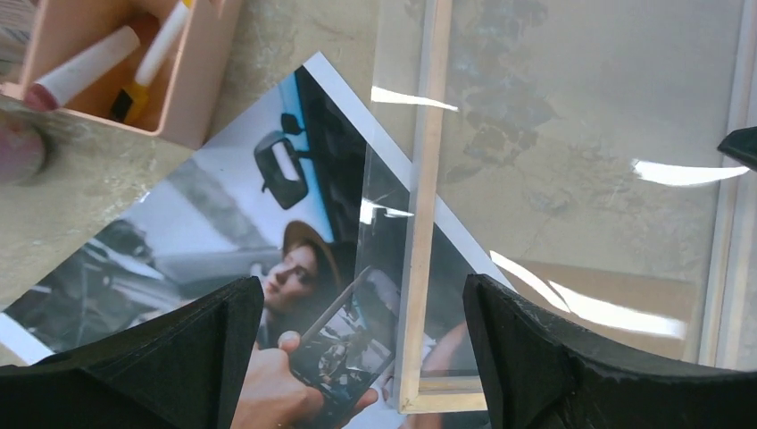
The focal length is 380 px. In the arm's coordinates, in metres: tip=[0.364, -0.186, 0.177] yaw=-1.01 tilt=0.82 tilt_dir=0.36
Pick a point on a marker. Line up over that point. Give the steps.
Marker: at (74, 75)
Going straight down, the gripper lands at: (332, 243)
Gap right in the picture ~ -0.136 m
Gap up in the picture ~ 0.095 m
Picture right, in the arm's axes = (cos(yaw), sin(yaw)) = (cos(-1.01), sin(-1.01)) = (0.532, -0.847)
Picture up, in the arm's axes = (-sin(yaw), cos(yaw)) = (0.847, 0.532)
Move = gap right * picture right + gap up * picture up = -0.136 * (0.532, -0.847) + 0.095 * (0.847, 0.532) = (0.008, 0.166) m
Target = tip + move = (0.364, -0.186) + (0.008, 0.166) = (0.372, -0.020) m
Length of the move = sqrt(0.008**2 + 0.166**2) = 0.166 m
Lined up before the move (within 0.02 m)? 0.166 >= 0.02, so no
